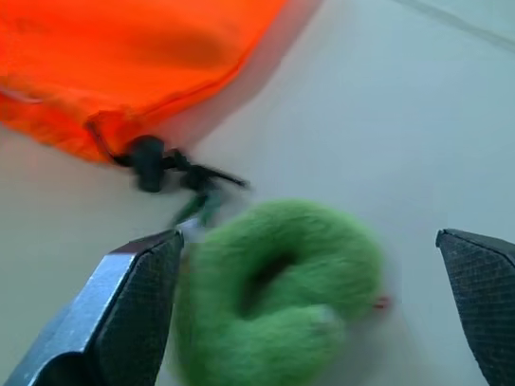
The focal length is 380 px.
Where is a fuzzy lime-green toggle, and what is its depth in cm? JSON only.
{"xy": [281, 321], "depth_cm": 9.3}
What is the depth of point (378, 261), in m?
0.10
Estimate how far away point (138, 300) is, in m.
0.07
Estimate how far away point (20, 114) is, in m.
0.15
